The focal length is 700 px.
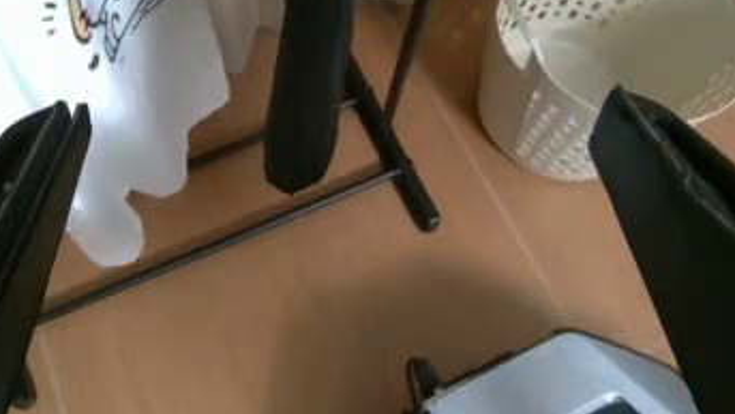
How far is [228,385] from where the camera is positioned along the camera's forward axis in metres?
1.183

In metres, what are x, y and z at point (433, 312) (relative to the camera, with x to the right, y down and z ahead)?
(0.111, 0.178, 1.259)

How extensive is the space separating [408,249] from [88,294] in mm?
568

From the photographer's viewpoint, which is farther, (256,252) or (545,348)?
(256,252)

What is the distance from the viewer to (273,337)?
3.994 feet

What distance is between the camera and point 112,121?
0.683 m

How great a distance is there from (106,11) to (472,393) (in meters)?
0.696

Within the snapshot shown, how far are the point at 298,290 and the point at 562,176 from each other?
1.747 feet

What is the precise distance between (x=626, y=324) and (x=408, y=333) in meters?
0.375

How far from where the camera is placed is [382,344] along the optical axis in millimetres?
1233

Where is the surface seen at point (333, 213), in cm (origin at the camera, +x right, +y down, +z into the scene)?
(-6.6, 0.9, 131.0)

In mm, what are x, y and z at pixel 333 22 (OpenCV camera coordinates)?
(-21, -114, 426)

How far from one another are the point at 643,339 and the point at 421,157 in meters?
0.493

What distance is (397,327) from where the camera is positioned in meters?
1.244

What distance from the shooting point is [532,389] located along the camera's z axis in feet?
3.331

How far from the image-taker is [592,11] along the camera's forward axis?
1.398 meters

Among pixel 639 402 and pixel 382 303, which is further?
pixel 382 303

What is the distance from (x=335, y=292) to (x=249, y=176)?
262 mm

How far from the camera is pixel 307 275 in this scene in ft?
4.142

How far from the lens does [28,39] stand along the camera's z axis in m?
0.492
